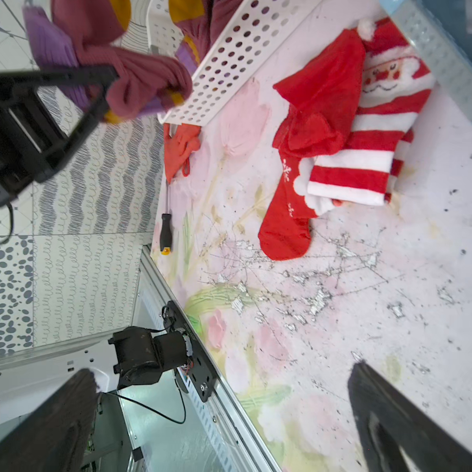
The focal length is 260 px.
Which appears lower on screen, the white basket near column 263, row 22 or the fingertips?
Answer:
The fingertips.
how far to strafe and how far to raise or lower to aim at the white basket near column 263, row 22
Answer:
0.046 metres right and 0.150 metres up.
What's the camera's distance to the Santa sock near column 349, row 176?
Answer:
About 0.233 metres.
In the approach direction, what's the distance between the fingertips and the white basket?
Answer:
About 0.293 metres.
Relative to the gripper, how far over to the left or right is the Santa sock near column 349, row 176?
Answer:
0.113 metres right.
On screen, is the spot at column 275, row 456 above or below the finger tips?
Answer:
Below.
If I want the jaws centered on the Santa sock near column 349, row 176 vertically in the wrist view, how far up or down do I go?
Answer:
0.024 metres up.
